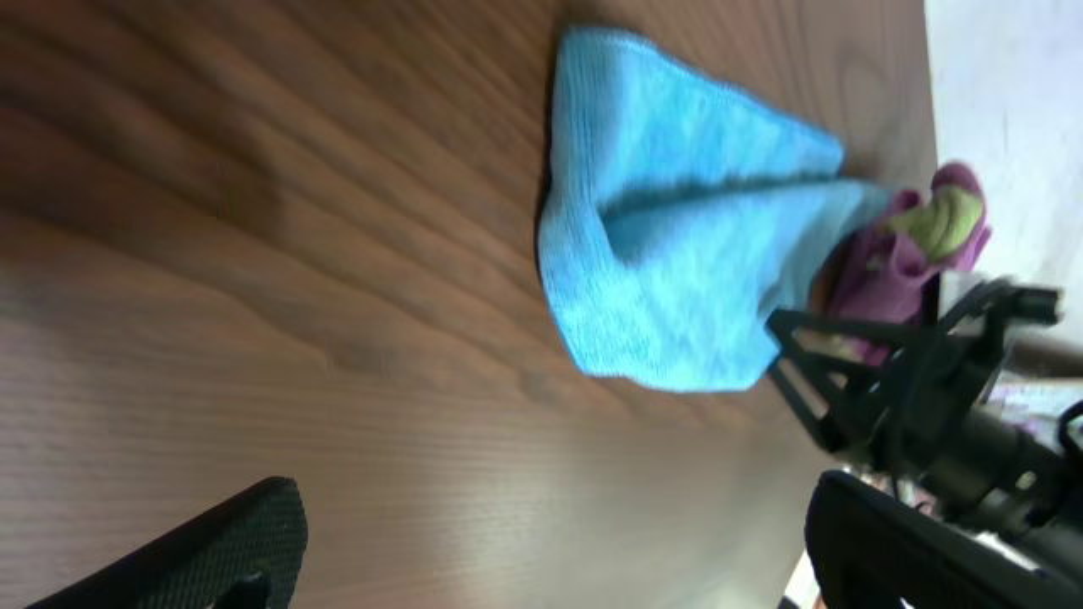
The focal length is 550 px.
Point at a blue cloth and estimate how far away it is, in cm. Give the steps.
Pixel: (701, 210)
Edges: (593, 374), (740, 91)
Size in the image = √((740 - 593)² + (374 - 91)²) = 319 px
Actual size ≈ 14.8 cm
Depth = focal length × actual size / size in the image = 550 × 14.8 / 319 = 25.5 cm
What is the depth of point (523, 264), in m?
0.199
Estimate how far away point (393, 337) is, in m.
0.170
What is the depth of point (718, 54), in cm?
24.1
